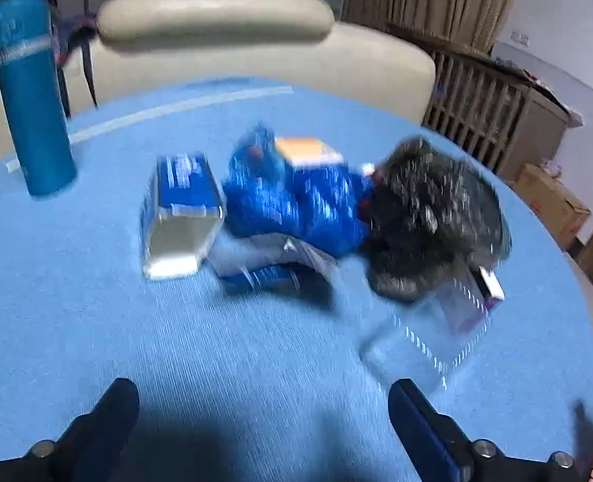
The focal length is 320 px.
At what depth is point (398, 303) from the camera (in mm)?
216

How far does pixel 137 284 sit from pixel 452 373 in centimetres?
21.6

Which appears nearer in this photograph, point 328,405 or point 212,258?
point 328,405

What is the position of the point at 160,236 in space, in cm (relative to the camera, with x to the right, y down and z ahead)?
(-7.7, -0.4, 17.0)

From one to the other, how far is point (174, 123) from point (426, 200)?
38.0 cm

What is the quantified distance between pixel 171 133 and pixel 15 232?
0.786 feet

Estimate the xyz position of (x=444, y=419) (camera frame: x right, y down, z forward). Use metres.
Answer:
(0.046, 0.050, 0.076)

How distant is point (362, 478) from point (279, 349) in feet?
0.281

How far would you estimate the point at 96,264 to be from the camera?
200mm

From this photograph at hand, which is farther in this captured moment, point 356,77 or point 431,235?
point 356,77

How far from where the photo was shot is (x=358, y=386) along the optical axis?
16.2 centimetres

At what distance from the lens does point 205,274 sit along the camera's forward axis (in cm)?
20.9

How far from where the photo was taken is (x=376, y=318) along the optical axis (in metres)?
0.202

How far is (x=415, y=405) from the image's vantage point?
3.36 inches

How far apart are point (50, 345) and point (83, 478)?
13.7 cm

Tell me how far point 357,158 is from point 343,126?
12.6 centimetres

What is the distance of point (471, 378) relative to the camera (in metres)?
0.175

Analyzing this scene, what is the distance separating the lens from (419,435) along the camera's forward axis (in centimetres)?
7.7

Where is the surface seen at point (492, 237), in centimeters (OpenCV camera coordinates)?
(11.5, -0.7, 16.3)

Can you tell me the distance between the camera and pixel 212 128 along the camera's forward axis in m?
0.417

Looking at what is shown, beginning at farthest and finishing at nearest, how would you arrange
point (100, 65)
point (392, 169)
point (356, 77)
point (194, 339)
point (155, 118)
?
point (356, 77), point (100, 65), point (155, 118), point (392, 169), point (194, 339)

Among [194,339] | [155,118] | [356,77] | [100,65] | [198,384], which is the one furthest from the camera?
[356,77]

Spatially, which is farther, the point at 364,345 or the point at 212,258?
the point at 212,258
